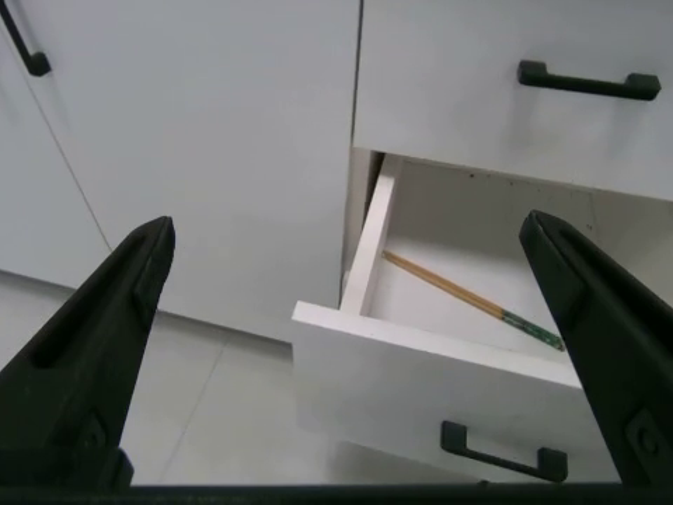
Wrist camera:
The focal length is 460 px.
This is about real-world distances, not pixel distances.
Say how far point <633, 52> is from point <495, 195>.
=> 340 millimetres
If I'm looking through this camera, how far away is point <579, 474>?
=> 408 millimetres
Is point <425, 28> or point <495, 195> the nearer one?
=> point <425, 28>
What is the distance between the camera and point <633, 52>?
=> 368 millimetres
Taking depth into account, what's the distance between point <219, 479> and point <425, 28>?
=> 720 millimetres
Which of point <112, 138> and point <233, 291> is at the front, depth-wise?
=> point <112, 138>
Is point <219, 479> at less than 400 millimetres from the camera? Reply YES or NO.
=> NO
